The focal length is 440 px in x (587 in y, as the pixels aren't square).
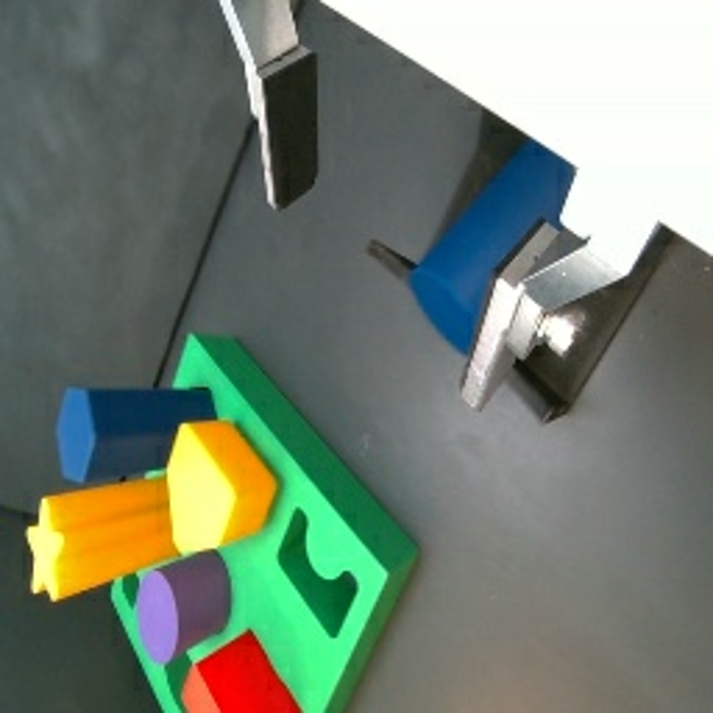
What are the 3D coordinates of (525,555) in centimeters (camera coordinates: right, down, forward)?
(11.2, 9.3, 27.4)

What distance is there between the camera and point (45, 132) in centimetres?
38.5

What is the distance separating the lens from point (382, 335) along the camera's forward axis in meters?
0.334

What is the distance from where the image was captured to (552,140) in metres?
0.071

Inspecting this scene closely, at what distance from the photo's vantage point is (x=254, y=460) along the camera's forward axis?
1.028 feet

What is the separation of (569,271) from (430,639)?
0.265 m

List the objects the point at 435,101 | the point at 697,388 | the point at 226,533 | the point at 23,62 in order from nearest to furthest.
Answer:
the point at 697,388
the point at 226,533
the point at 435,101
the point at 23,62

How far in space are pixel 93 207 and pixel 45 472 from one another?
24.5cm

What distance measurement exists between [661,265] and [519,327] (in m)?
0.187

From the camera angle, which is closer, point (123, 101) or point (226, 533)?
point (226, 533)

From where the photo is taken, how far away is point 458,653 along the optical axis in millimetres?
294

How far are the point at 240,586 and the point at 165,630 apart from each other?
5.7 centimetres

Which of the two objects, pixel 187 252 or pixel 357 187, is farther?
pixel 187 252

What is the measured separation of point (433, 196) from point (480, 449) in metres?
0.138

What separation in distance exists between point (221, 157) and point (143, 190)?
0.078m

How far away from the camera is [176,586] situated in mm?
310

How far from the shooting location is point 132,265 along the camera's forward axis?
0.437 metres

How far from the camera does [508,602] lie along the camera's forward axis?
27.8cm

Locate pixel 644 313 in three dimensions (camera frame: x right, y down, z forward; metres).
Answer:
(0.167, -0.020, 0.243)

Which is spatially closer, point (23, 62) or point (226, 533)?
point (226, 533)

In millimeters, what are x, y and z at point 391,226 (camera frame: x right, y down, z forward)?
(33, -76, 332)

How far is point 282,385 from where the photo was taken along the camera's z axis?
38.6cm

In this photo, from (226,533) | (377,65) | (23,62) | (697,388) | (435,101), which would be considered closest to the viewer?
(697,388)
